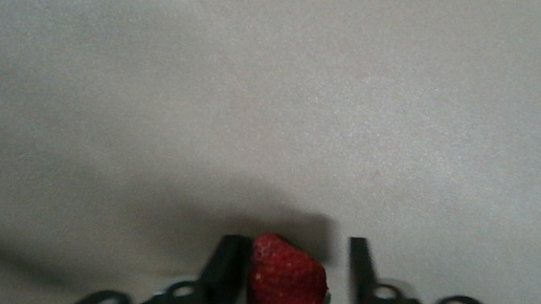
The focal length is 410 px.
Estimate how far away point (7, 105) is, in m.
0.132
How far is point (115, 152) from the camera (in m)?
0.142
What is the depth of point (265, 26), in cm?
15.1
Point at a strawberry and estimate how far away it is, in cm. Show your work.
Position in the image: (288, 291)
Edge pixels: (247, 287), (327, 287)
Apparent span = 327 - 247 = 80 px
Physical span ≈ 2.8 cm
Distance = focal length × physical span / apparent span = 410 × 2.8 / 80 = 14.3 cm
